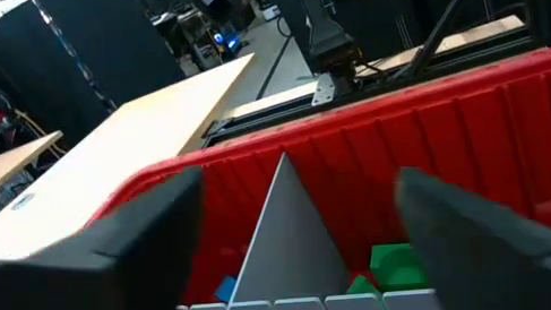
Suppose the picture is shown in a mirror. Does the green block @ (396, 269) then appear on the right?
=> No.
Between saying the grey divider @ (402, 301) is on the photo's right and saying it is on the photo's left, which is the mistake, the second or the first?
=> The second.
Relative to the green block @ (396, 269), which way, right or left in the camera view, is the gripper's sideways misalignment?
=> Left.
